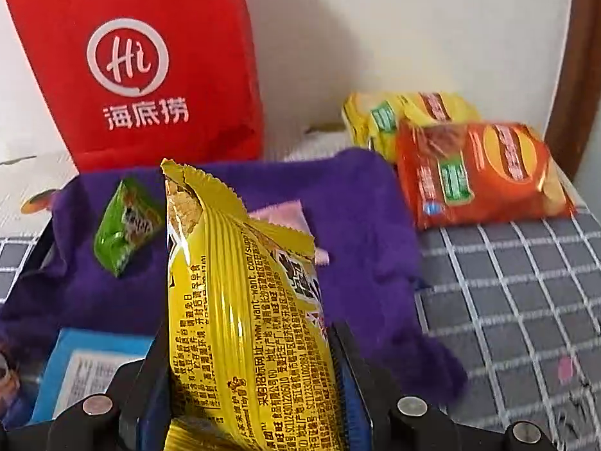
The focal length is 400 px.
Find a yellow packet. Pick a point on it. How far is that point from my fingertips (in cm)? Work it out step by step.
Where the fingertips would meet: at (257, 339), depth ≈ 12.9 cm
Yellow packet: at (255, 397), depth ≈ 8.6 cm
Forward = object depth − fingertip depth = 8.6 − 12.9 = -4.3 cm
Right of the fingertips ≈ -0.1 cm
Down from the fingertips ≈ 0.2 cm
Straight-line distance = √(forward² + right² + down²) = √((-4.3)² + (-0.1)² + 0.2²) = 4.3 cm
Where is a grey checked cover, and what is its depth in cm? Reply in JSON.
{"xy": [523, 298], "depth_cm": 27.3}
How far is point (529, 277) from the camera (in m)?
0.287
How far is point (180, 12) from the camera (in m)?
0.307
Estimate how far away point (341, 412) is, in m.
0.087
